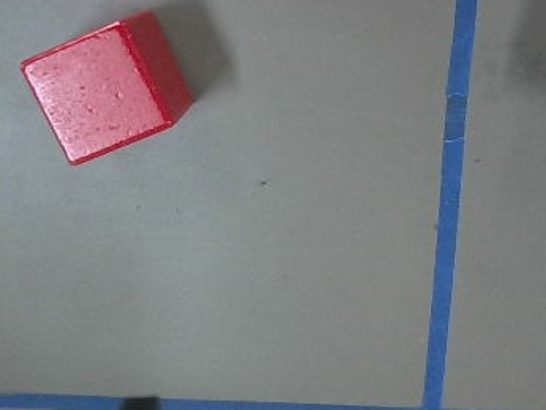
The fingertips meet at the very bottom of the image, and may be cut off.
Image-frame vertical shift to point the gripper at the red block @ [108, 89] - up
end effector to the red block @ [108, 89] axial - 0.15m
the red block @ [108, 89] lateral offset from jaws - left 0.10m
